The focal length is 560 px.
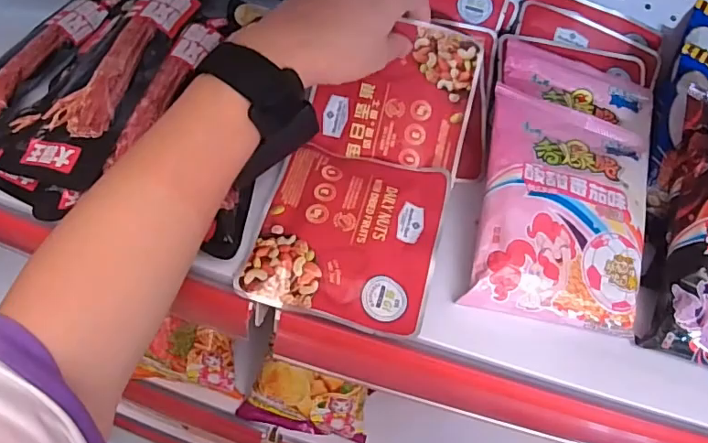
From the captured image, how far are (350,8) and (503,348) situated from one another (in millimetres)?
223

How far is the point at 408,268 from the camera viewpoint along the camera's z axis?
35.7 centimetres

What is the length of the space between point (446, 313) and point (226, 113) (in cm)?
17.8

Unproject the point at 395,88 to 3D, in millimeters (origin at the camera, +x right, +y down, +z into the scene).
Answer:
(31, -96, 399)

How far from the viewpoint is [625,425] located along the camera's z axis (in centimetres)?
32.3

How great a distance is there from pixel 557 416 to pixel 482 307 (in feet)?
0.29

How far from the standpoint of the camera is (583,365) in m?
0.33

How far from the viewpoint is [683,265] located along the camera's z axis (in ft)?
1.12

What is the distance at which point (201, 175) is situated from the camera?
0.27m

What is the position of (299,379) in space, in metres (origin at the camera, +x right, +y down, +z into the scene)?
(-0.055, 0.164, 0.566)

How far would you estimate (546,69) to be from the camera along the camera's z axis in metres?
0.42

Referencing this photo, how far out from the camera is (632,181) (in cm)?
37.3

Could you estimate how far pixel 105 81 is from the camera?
1.205ft

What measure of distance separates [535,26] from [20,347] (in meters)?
0.44

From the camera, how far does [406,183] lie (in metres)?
0.39

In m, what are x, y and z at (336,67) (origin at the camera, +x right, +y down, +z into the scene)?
(-0.009, -0.086, 0.307)
